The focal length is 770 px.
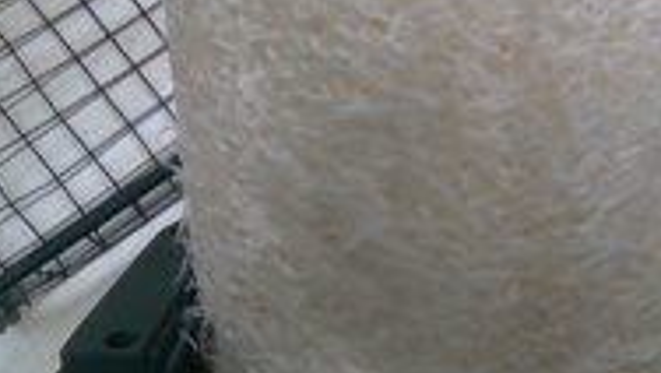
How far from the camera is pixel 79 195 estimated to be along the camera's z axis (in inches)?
9.18

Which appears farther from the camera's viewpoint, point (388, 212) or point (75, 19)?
point (75, 19)

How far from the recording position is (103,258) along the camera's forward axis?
233 millimetres

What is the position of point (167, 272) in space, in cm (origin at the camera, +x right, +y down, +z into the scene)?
(-1.7, 0.9, 8.3)

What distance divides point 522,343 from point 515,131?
0.015m

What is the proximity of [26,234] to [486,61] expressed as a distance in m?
0.213

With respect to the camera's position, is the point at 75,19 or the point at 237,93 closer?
the point at 237,93

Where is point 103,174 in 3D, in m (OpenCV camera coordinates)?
(-0.067, -0.003, 0.235)

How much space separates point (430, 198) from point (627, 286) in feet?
0.046

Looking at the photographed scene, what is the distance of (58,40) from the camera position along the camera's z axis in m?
0.238

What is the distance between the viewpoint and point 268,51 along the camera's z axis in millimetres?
46

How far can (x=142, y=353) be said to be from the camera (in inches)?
2.66

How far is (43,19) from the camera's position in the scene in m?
0.238

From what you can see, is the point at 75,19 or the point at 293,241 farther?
the point at 75,19

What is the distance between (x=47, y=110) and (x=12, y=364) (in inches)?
2.92

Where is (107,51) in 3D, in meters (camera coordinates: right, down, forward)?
(-0.067, -0.041, 0.241)

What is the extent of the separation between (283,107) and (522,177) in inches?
0.59

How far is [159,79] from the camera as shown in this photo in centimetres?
24.2

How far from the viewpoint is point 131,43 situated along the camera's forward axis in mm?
242

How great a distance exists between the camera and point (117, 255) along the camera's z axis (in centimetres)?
23.3

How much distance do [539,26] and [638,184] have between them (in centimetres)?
1.2
